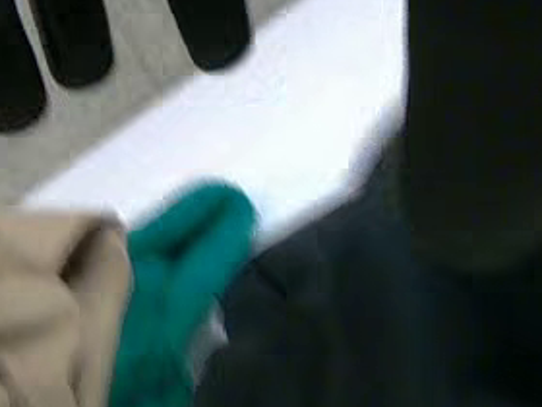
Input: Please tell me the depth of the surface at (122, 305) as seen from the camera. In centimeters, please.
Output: 32.7
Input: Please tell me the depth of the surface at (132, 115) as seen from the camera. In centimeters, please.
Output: 69.5
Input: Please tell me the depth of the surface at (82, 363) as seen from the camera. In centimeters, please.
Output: 30.0
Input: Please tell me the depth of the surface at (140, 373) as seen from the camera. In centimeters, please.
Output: 31.8
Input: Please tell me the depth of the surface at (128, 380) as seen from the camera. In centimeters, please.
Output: 31.4
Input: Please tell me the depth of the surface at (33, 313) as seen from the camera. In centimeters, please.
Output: 31.7
